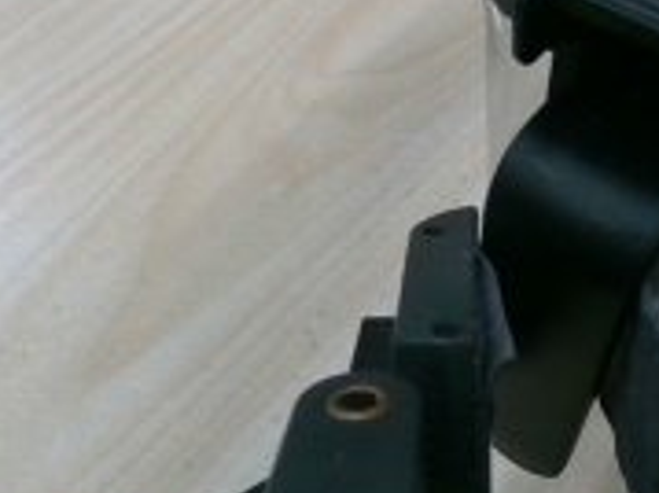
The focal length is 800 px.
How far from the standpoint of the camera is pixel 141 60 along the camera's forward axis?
206 millimetres

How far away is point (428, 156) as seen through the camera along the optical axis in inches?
6.87

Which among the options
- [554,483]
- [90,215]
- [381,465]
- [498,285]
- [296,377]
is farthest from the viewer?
[90,215]

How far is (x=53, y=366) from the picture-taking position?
162 mm

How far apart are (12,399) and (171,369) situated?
28 millimetres

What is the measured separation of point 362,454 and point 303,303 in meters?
0.097

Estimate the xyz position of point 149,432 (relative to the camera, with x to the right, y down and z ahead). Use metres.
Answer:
(-0.031, 0.033, 0.151)

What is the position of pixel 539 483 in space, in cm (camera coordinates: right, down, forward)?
(3.5, 4.0, 13.2)

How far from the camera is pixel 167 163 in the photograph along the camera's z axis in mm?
186

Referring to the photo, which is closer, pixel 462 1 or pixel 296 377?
pixel 296 377

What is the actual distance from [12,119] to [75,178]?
27 millimetres

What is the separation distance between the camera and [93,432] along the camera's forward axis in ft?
0.501

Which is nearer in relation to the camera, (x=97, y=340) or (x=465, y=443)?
(x=465, y=443)

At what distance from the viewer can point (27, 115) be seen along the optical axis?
201 millimetres

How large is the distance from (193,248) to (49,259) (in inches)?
1.15

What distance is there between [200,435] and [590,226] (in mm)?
94

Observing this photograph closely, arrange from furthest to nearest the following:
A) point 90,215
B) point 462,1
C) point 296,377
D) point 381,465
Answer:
point 462,1
point 90,215
point 296,377
point 381,465

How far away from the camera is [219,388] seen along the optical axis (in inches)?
6.05

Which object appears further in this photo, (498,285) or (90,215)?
(90,215)

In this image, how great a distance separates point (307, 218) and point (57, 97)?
0.242 feet

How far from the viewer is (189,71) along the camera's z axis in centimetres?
20.2

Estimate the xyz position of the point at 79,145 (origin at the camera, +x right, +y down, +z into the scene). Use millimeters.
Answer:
(-55, -23, 193)

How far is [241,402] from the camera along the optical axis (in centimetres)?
15.1
